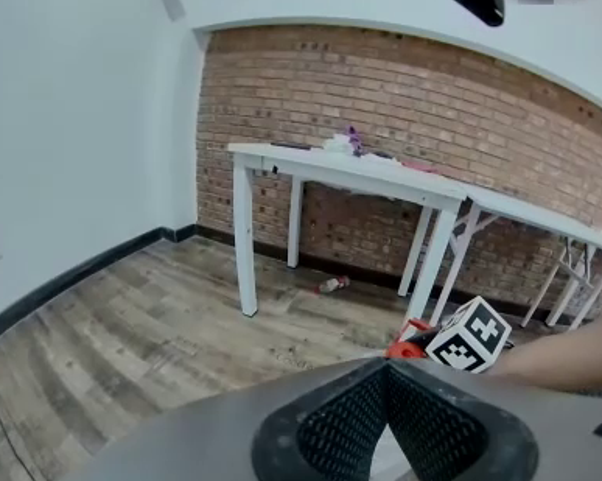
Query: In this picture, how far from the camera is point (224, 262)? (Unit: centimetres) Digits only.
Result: 154.2
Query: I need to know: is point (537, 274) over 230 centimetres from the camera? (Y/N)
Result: N
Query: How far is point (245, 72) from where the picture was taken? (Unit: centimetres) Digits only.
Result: 129.2
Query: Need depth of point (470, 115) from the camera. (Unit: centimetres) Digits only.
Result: 87.5
